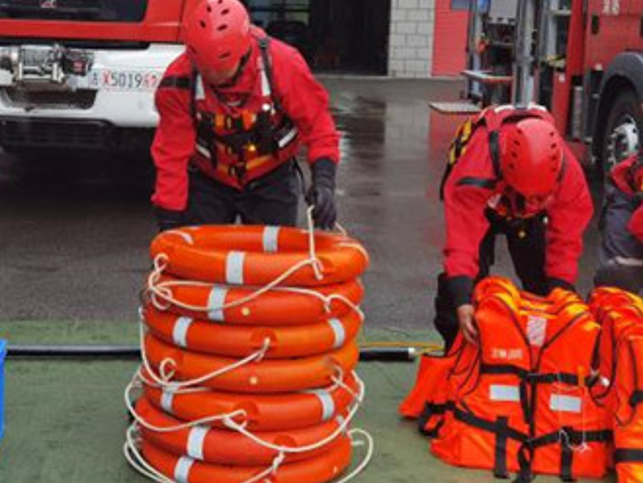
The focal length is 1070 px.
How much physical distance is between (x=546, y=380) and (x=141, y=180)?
291 inches

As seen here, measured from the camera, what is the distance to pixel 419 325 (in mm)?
6328

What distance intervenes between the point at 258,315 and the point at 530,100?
8.61 meters

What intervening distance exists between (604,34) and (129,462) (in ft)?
23.3

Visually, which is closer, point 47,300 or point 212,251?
point 212,251

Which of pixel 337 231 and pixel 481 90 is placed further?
pixel 481 90

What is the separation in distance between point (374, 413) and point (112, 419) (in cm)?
117

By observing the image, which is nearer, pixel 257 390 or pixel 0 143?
pixel 257 390

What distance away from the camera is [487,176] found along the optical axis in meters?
4.53

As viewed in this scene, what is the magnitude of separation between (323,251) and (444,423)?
1.00m

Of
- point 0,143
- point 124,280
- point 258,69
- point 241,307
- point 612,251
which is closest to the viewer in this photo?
point 241,307

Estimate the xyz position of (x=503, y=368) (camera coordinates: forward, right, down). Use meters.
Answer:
(4.29, 0.70, 0.49)

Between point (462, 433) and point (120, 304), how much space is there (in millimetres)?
2730

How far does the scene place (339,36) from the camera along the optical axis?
28.2 meters

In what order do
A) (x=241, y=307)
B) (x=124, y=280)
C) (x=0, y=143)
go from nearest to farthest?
(x=241, y=307) → (x=124, y=280) → (x=0, y=143)

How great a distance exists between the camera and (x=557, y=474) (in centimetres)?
431

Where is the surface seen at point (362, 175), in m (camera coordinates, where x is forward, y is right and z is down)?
(11.65, 0.43, -0.72)

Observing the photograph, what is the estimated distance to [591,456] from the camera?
4308 millimetres

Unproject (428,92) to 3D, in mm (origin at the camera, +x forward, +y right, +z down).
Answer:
(22476, 2212, -3099)

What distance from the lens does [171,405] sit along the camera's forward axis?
3940mm

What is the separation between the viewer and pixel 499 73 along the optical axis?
44.5 ft

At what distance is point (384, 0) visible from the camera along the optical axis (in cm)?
2589

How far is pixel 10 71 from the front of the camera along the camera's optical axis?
7.91 meters
